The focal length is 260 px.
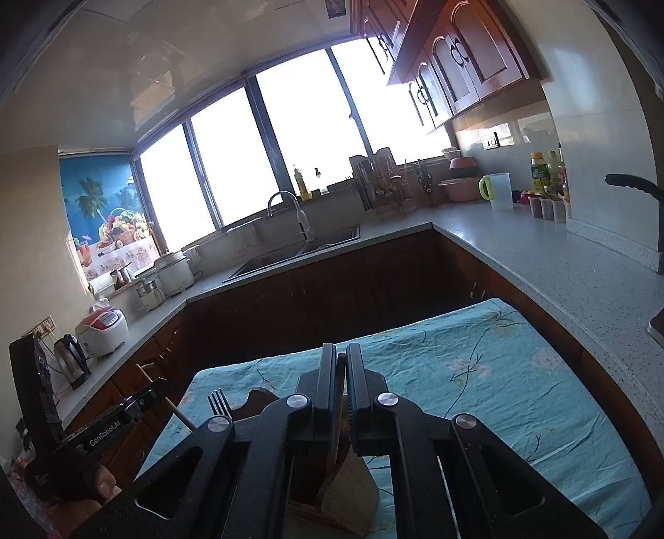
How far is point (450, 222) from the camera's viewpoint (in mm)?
990

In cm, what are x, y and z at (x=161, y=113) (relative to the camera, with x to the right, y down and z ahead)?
(-149.8, -145.5, 141.3)

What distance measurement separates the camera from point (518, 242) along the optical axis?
0.576m

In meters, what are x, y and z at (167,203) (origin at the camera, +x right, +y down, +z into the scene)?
(-1.536, -0.732, 1.859)

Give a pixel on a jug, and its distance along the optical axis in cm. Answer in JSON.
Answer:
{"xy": [500, 191], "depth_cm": 87.5}

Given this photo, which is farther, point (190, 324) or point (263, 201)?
point (263, 201)

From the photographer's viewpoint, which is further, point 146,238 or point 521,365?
point 146,238

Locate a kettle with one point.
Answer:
(75, 361)

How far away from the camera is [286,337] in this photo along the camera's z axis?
1.372 meters

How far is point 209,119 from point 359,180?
1.424 m

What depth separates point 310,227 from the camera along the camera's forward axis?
160.9 cm

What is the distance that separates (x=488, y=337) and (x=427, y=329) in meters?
0.126

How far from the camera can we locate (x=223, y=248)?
1777 mm

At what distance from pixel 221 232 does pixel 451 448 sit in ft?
6.800

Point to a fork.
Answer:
[218, 402]

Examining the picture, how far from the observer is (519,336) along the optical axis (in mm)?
360

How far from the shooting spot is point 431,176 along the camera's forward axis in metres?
1.347

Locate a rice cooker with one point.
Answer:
(104,332)

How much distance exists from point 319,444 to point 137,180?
2.714 metres

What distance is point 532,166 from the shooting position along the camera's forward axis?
29.20 inches

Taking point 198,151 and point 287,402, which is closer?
point 287,402
